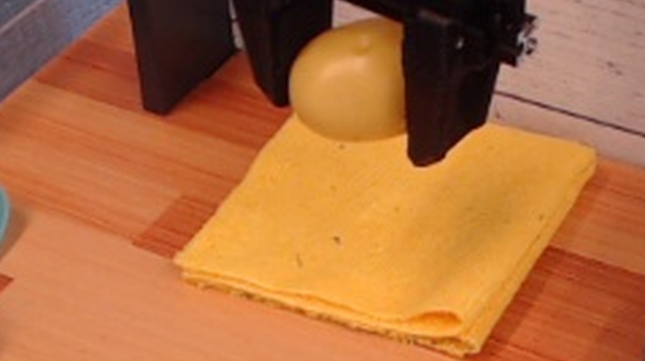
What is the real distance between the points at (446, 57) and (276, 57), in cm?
6.5
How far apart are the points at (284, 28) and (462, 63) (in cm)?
6.3
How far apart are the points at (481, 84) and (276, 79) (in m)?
0.060
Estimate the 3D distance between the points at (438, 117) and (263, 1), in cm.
5.9
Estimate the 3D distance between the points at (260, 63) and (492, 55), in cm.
7.8
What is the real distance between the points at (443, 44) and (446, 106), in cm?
2.0
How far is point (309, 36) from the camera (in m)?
0.466
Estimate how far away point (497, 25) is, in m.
0.413
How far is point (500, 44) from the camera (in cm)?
41.5
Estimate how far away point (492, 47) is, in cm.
41.7
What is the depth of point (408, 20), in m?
0.415
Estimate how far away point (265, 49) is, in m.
0.455
